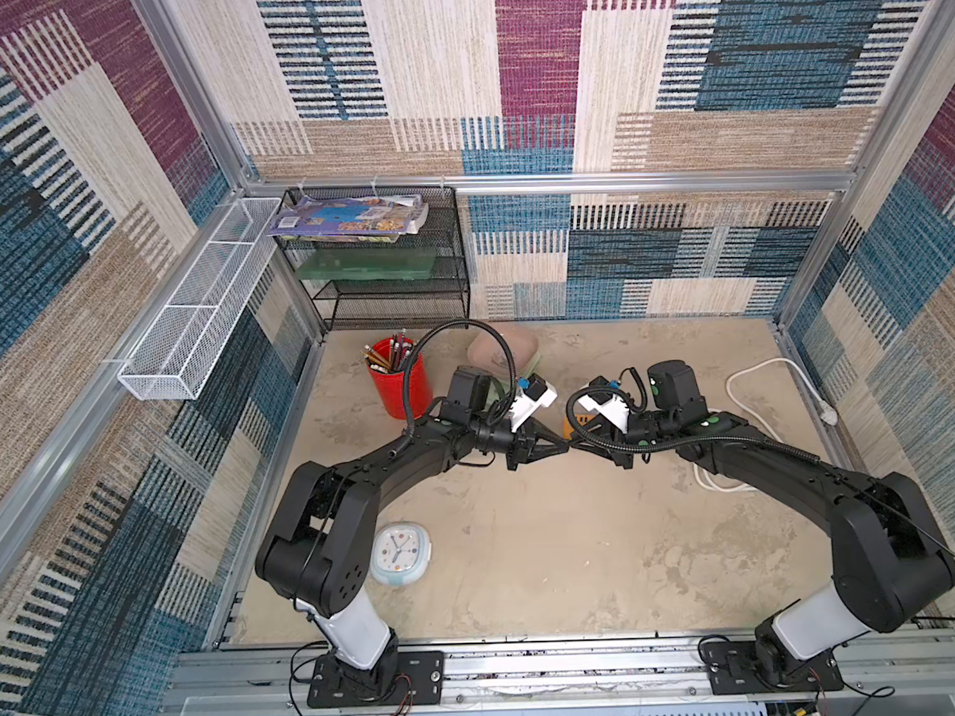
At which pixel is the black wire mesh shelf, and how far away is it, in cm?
(420, 277), 95.1 cm
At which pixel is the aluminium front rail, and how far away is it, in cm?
(215, 694), 74.0 cm
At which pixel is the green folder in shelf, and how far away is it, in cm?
(325, 263), 100.8 cm
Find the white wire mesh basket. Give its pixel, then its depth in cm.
(166, 363), 70.6 cm
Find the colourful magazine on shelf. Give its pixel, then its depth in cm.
(383, 218), 83.0 cm
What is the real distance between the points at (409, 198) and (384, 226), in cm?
13.7
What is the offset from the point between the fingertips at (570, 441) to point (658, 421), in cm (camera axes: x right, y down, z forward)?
13.2, -4.1, -6.9
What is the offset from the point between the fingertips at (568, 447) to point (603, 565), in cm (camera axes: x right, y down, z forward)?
6.6, 21.6, 4.4
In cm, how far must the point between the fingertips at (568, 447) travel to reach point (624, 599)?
27.6
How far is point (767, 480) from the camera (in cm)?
57.1
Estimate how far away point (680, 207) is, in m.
1.04
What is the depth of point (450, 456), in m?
0.68
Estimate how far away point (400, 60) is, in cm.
79.3
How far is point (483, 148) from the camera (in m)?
0.92
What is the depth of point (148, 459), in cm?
72.3
